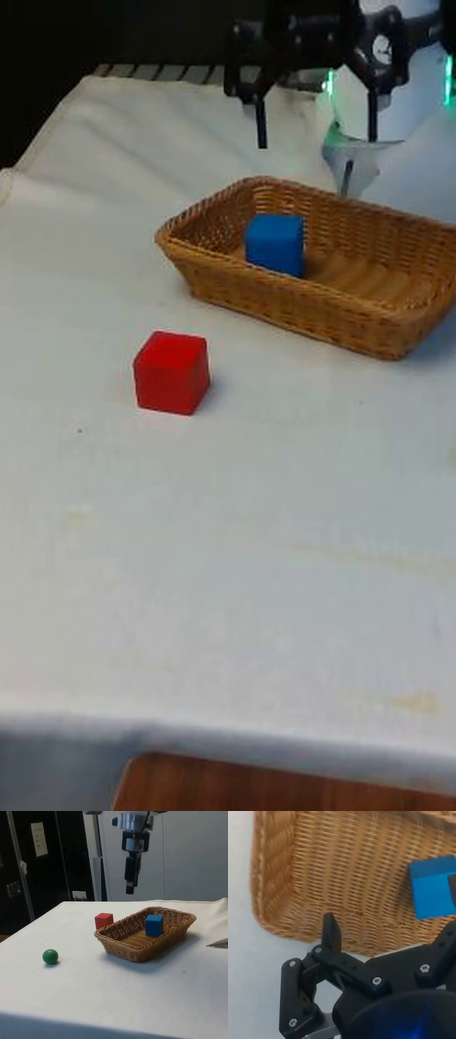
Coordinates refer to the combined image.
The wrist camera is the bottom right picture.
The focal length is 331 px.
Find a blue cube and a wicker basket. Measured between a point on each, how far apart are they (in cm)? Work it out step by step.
Blue cube: pixel (434, 893), depth ~ 35.1 cm
Wicker basket: pixel (333, 870), depth ~ 40.0 cm
Difference across the image ~ 11.5 cm
Depth difference = 40.0 - 35.1 = 4.9 cm
Total distance = sqrt(difference across the image**2 + depth difference**2) = sqrt(11.5**2 + 4.9**2) = 12.5 cm
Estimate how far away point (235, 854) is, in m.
0.412
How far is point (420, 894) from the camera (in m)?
0.354
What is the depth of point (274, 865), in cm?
37.1
